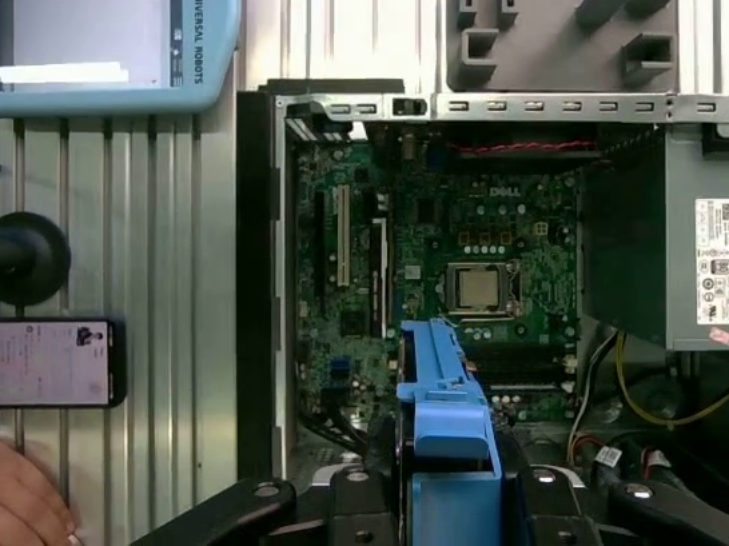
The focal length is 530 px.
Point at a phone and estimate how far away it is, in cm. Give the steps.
Location: (39, 362)
Endpoints: (54, 318), (54, 406)
Span in pixels = 406 − 318 = 88 px
Real span ≈ 7.7 cm
Depth = focal length × real span / span in pixels = 530 × 7.7 / 88 = 46.4 cm
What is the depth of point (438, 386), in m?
0.168
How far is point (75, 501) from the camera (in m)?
0.473
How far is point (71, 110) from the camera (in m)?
0.442
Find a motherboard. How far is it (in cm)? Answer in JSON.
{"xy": [403, 239], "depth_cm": 46.0}
